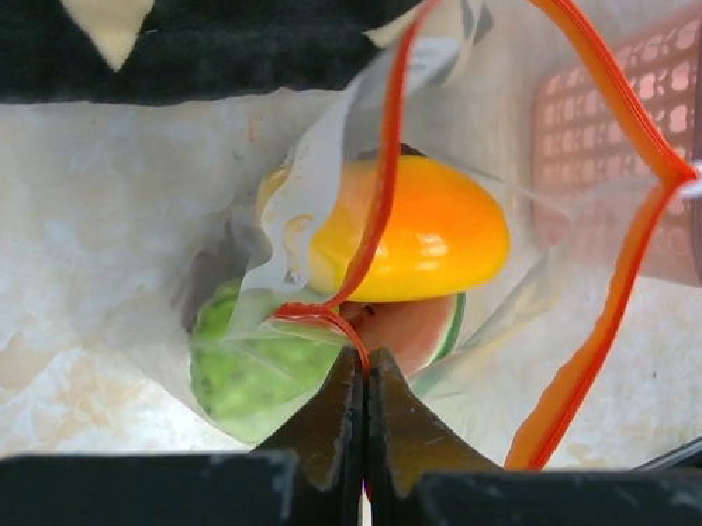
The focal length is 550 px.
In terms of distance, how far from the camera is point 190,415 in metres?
0.350

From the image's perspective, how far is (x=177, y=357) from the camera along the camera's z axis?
13.59 inches

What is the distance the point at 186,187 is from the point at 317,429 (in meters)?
0.278

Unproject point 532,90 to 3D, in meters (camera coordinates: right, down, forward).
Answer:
(0.141, -0.134, 0.429)

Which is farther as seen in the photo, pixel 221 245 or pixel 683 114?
pixel 221 245

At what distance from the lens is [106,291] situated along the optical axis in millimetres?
328

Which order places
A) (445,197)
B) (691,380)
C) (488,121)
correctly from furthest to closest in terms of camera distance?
(691,380)
(488,121)
(445,197)

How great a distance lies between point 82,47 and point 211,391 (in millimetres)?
161

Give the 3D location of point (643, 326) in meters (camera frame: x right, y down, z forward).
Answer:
(0.269, 0.059, 0.493)

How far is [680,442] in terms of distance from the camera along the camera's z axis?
1.719 feet

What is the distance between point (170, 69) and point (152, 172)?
8.6 cm

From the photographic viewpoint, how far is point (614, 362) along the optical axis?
482 mm

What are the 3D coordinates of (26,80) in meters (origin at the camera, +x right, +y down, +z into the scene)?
(-0.141, -0.079, 0.245)

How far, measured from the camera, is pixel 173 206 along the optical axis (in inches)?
13.33

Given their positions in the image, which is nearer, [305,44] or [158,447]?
[305,44]

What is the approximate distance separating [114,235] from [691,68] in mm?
329

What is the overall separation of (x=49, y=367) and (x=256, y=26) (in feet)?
0.732

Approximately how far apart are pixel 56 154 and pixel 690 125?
1.118 ft

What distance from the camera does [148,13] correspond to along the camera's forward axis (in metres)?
0.239

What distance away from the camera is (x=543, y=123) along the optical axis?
41.4cm

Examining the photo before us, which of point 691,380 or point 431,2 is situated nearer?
point 431,2

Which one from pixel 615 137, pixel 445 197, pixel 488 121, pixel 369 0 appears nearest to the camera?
pixel 445 197

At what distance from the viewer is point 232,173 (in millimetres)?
350
